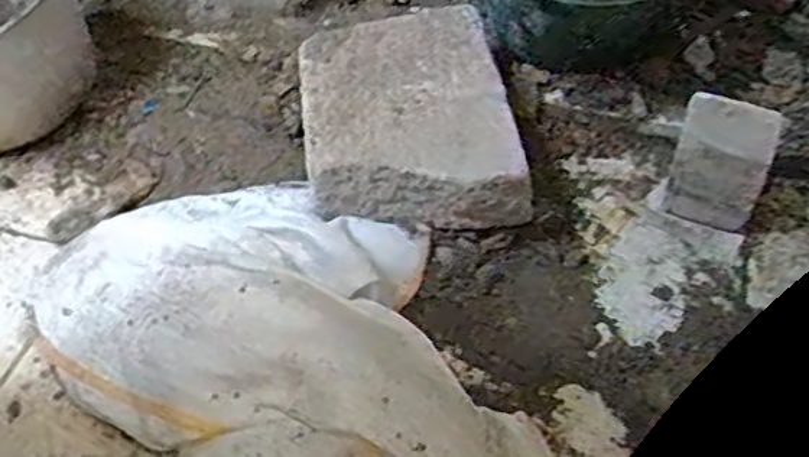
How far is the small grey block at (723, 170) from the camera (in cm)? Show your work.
Edges: (740, 100), (706, 225)
Physical size ~ 12.4 cm
Size in pixels = sqrt((740 - 706)**2 + (225 - 100)**2) = 130 px
Focal length ~ 850 px
Distance = focal length * physical size / size in pixels = 850 * 12.4 / 130 = 81.1 cm
